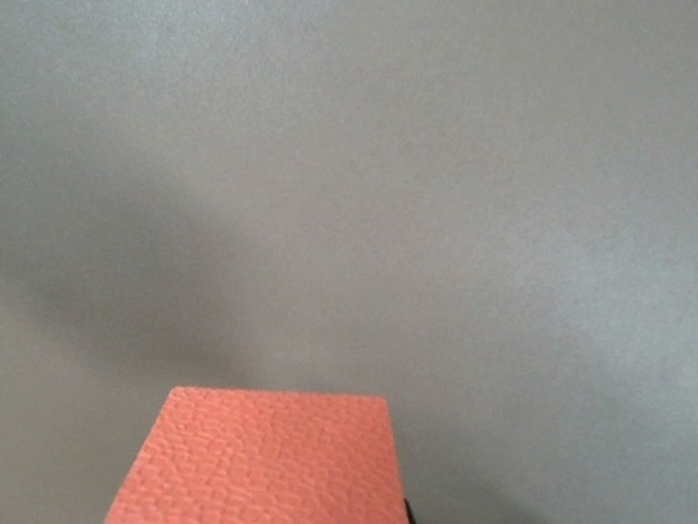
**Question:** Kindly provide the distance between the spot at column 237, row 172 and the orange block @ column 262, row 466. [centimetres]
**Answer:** 16.7 centimetres or so.

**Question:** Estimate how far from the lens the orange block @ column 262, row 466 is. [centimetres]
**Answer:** 13.4 centimetres, roughly.

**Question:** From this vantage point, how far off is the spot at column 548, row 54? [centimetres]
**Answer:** Roughly 26.8 centimetres from the viewpoint.

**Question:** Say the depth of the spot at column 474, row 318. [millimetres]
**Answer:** It's 284 millimetres away.

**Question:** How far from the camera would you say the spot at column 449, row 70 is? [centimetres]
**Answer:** Roughly 26.9 centimetres from the viewpoint.

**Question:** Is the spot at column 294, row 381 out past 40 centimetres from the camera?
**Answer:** no

